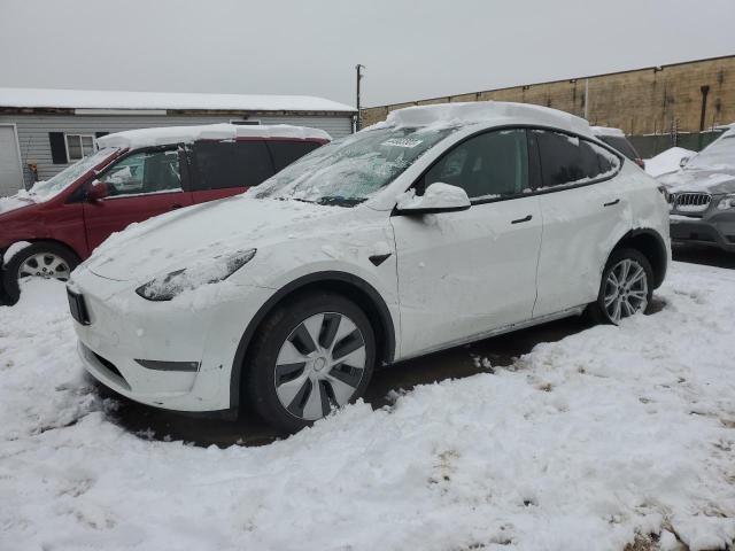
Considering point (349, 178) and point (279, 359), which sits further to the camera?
point (349, 178)

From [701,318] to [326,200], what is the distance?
10.5 ft

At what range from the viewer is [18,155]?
58.3 ft

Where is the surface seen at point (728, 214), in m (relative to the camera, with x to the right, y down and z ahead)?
(4.32, -0.74, 6.48)

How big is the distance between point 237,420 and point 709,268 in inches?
232

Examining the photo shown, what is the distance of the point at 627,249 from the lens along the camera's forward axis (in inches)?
168

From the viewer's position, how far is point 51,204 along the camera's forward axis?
18.3 feet

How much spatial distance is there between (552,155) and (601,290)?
1.10m

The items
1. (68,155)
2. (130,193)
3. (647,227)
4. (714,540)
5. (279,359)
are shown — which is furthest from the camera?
(68,155)

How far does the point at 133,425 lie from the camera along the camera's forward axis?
3.00 metres

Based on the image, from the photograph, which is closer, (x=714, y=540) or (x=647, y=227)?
(x=714, y=540)

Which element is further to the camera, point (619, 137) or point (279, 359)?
point (619, 137)

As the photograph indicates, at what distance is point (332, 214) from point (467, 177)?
979 millimetres

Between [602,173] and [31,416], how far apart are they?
163 inches

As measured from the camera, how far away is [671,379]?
3.29 m

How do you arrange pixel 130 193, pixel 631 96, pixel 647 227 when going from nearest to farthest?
pixel 647 227
pixel 130 193
pixel 631 96

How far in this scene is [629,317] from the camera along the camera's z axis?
168 inches

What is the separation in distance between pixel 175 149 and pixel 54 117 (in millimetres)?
14719

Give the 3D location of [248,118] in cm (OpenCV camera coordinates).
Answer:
(-443, -584, 2014)

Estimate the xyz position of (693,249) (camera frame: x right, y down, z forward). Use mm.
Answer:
(4698, -373, 7805)

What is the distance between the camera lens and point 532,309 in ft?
12.1

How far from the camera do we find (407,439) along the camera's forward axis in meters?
2.62

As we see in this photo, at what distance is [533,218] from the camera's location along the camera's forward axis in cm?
359
